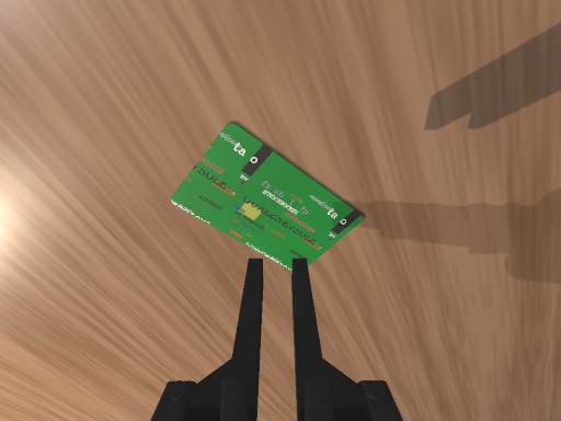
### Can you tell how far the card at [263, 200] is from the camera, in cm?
17.5

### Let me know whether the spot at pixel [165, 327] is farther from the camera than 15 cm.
Yes.

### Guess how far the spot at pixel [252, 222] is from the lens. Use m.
0.183

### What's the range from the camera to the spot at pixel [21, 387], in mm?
277

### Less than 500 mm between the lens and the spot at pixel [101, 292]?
Yes.

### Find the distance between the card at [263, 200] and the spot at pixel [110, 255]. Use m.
0.094

